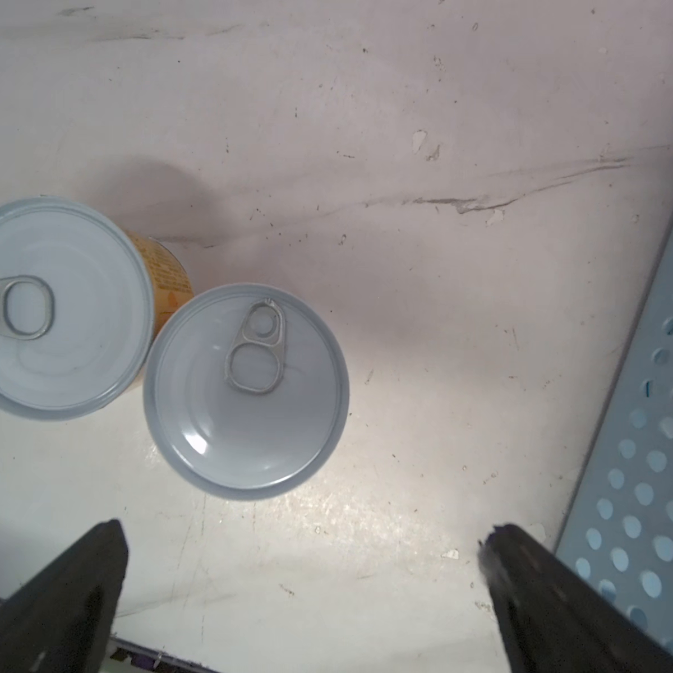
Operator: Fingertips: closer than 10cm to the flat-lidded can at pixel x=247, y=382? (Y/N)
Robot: Y
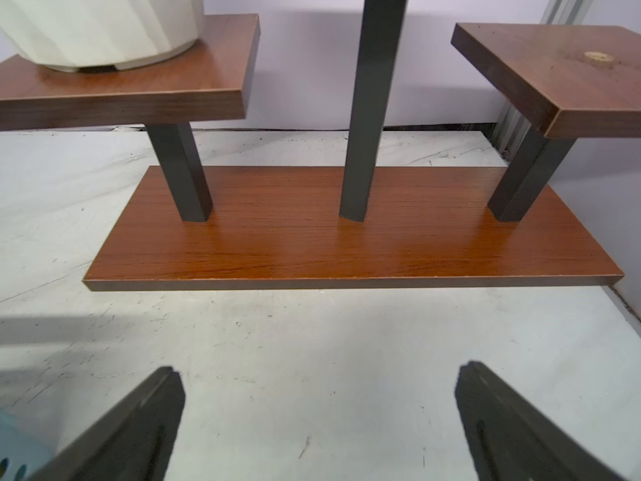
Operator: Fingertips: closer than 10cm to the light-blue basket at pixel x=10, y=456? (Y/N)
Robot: N
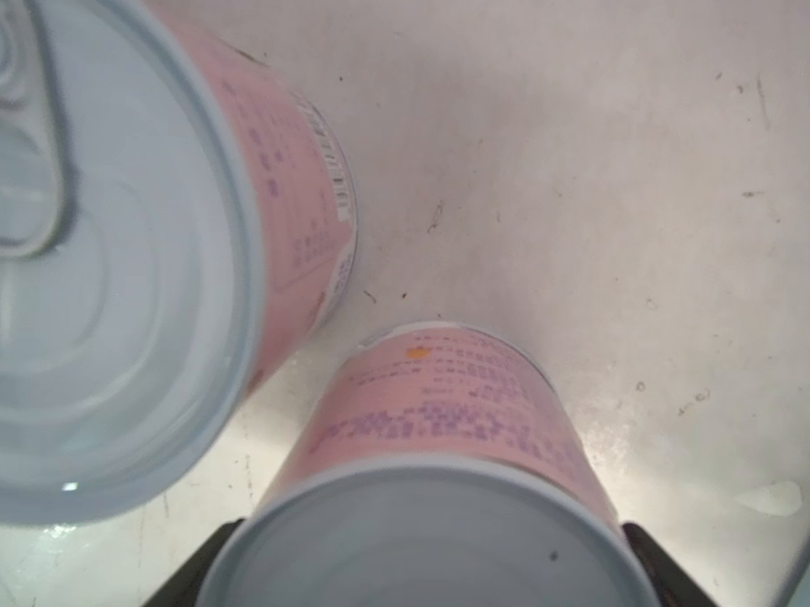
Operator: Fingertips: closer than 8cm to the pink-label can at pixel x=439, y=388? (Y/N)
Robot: Y
